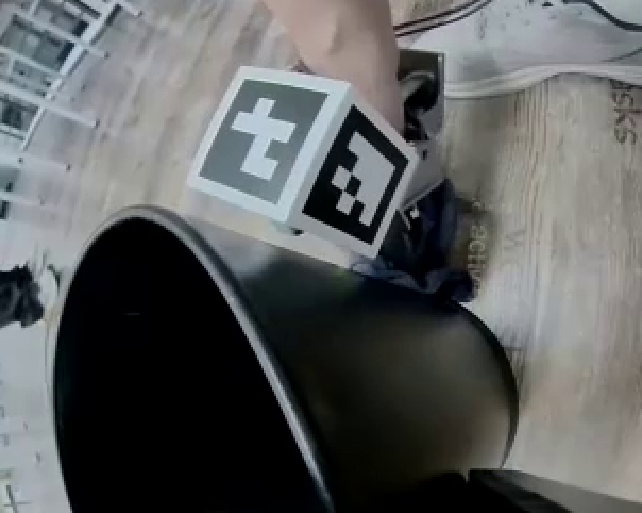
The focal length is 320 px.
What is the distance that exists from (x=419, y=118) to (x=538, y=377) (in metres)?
0.231

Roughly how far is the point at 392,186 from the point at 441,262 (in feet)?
0.477

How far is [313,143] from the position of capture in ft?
0.440

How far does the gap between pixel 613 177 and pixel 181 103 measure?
835mm

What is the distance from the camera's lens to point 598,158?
22.1 cm

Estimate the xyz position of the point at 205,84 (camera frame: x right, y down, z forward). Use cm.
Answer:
(-26.2, -36.6, 70.1)

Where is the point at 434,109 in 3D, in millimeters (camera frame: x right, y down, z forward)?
(74, -107, 215)

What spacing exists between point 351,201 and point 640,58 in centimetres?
29.9

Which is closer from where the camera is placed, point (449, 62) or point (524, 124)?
point (524, 124)

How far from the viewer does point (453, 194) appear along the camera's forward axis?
299 millimetres

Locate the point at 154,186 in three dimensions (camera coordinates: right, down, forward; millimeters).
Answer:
(-364, -154, 724)

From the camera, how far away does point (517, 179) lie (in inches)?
10.48

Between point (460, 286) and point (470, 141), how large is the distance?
156 mm

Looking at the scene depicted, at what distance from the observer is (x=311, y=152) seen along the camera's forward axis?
0.439 feet

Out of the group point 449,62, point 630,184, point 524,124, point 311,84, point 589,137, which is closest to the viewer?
point 311,84

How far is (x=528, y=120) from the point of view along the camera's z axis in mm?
272

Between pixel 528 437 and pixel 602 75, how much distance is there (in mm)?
364

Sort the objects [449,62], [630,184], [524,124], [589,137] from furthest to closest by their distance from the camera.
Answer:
[449,62]
[524,124]
[589,137]
[630,184]

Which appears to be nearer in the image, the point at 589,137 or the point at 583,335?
the point at 583,335

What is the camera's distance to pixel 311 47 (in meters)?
0.173

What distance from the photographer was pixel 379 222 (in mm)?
171

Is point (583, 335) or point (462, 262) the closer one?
point (583, 335)

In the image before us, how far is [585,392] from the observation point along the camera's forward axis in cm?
18.8
